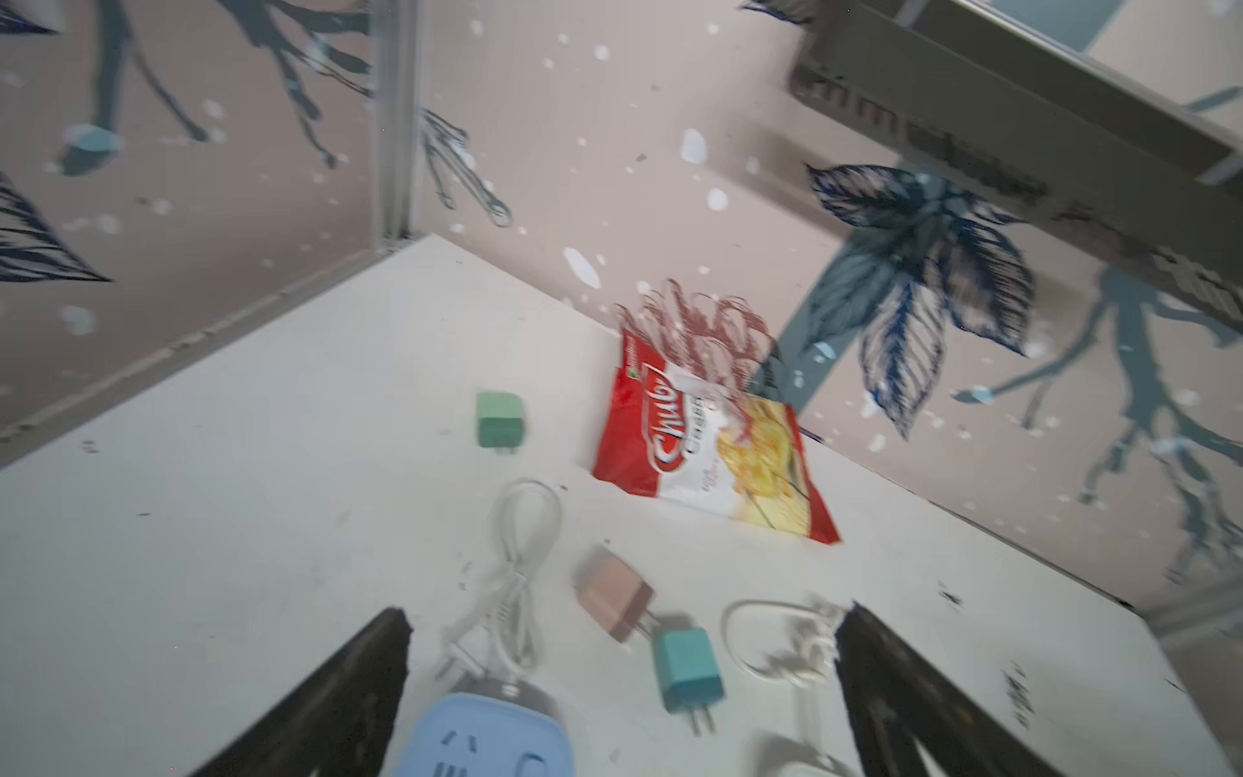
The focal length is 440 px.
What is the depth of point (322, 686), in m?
0.071
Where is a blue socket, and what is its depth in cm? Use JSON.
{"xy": [484, 740], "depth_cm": 24.9}
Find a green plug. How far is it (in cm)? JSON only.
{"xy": [499, 419], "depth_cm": 40.9}
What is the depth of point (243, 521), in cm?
30.7
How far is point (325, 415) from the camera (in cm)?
38.1
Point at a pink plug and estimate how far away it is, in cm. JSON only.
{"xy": [617, 598], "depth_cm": 33.5}
